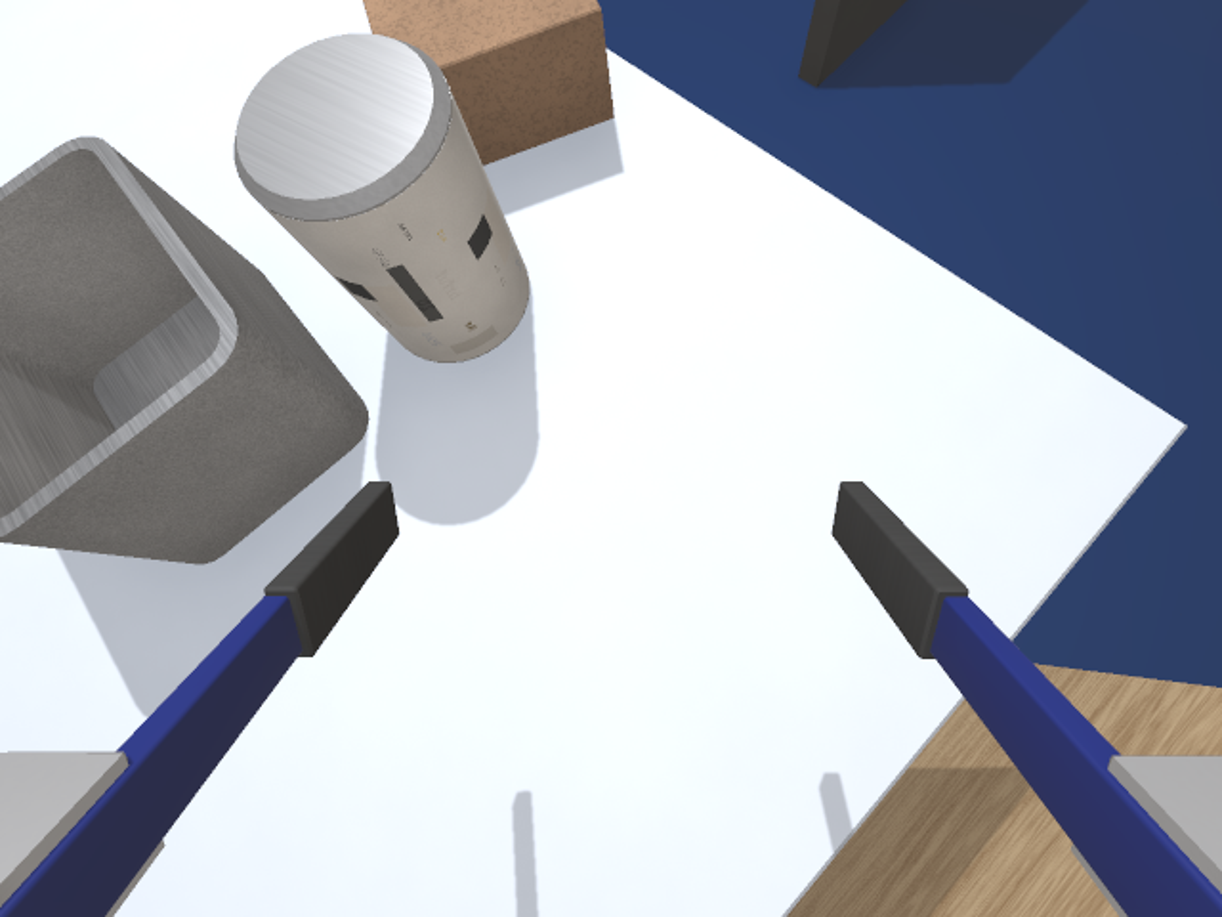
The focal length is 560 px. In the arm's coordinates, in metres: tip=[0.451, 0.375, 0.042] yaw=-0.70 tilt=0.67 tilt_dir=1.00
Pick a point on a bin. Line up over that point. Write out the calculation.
Bin: pixel (125, 348)
Where the gripper would land if lowered straight down: (641, 556)
Offset right in the picture ~ -0.268 m
Offset up in the picture ~ 0.110 m
Picture right, in the arm's axes = (cos(yaw), sin(yaw)) = (cos(-0.70), sin(-0.70)) = (0.765, -0.644)
Picture up, in the arm's axes = (-sin(yaw), cos(yaw)) = (0.644, 0.765)
Move = offset right * picture right + offset up * picture up = -0.268 * (0.765, -0.644) + 0.110 * (0.644, 0.765) = (-0.134, 0.257) m
Goal = tip + move = (0.451, 0.375) + (-0.134, 0.257) = (0.317, 0.632) m
Length of the move = sqrt((-0.134)**2 + 0.257**2) = 0.290 m
Lined up already (within 0.02 m)? 0.290 >= 0.02, so no
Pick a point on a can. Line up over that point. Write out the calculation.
Can: pixel (386, 191)
Where the gripper would land if lowered straight down: (641, 556)
Offset right in the picture ~ -0.070 m
Offset up in the picture ~ 0.100 m
Picture right, in the arm's axes = (cos(yaw), sin(yaw)) = (cos(-0.70), sin(-0.70)) = (0.765, -0.644)
Picture up, in the arm's axes = (-sin(yaw), cos(yaw)) = (0.644, 0.765)
Move = offset right * picture right + offset up * picture up = -0.070 * (0.765, -0.644) + 0.100 * (0.644, 0.765) = (0.011, 0.122) m
Goal = tip + move = (0.451, 0.375) + (0.011, 0.122) = (0.462, 0.497) m
Length of the move = sqrt(0.011**2 + 0.122**2) = 0.122 m
Lined up already (within 0.02 m)? 0.122 >= 0.02, so no
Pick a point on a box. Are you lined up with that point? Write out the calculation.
Box: pixel (510, 63)
Where the gripper would land if lowered straight down: (641, 556)
Offset right in the picture ~ -0.054 m
Offset up in the picture ~ 0.220 m
Picture right, in the arm's axes = (cos(yaw), sin(yaw)) = (cos(-0.70), sin(-0.70)) = (0.765, -0.644)
Picture up, in the arm's axes = (-sin(yaw), cos(yaw)) = (0.644, 0.765)
Move = offset right * picture right + offset up * picture up = -0.054 * (0.765, -0.644) + 0.220 * (0.644, 0.765) = (0.100, 0.203) m
Goal = tip + move = (0.451, 0.375) + (0.100, 0.203) = (0.551, 0.578) m
Length of the move = sqrt(0.100**2 + 0.203**2) = 0.226 m
Lined up (within 0.02 m)? 0.226 >= 0.02, so no
